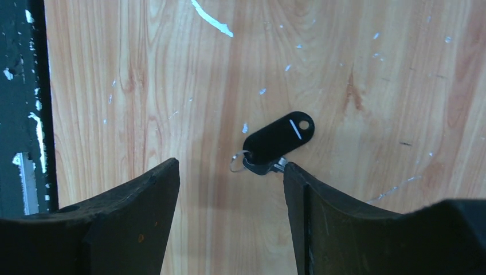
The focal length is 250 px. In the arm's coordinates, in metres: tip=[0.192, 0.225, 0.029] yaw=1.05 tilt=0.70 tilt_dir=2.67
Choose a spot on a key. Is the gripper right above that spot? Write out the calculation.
Key: pixel (279, 137)
Where the gripper would land: (233, 157)
Gap right in the picture ≈ 0.031 m
Gap up in the picture ≈ 0.014 m
Picture right, in the arm's axes = (cos(yaw), sin(yaw)) = (cos(1.05), sin(1.05)) = (0.498, 0.867)
Picture up, in the arm's axes = (-sin(yaw), cos(yaw)) = (-0.867, 0.498)
Move = gap right * picture right + gap up * picture up = 0.031 * (0.498, 0.867) + 0.014 * (-0.867, 0.498) = (0.003, 0.034) m
Target = tip + move = (0.192, 0.225) + (0.003, 0.034) = (0.195, 0.259) m
Length of the move = sqrt(0.003^2 + 0.034^2) = 0.034 m
Lined up (within 0.02 m)? 0.034 >= 0.02, so no
